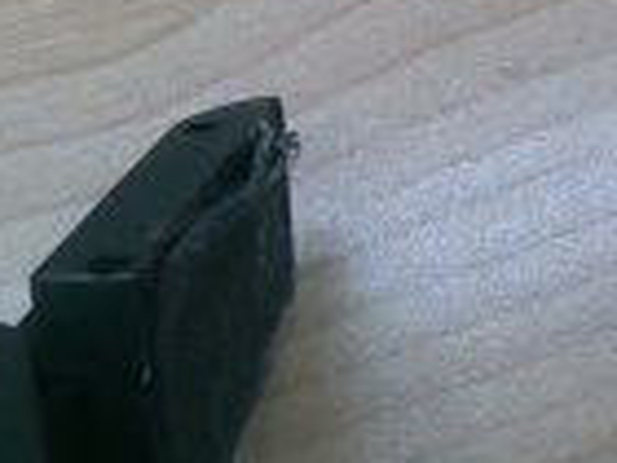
distance from the surface at column 381, row 235 to the surface at column 486, row 346 = 0.02 metres
lens-to-surface at column 575, row 182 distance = 0.11 metres
the surface at column 253, row 443 → the surface at column 491, row 332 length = 0.03 metres
distance the surface at column 81, row 160 to the surface at column 575, row 182 = 0.06 metres
camera range to the surface at column 310, row 116 = 0.12 metres
lens-to-surface at column 486, row 346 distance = 0.10 metres
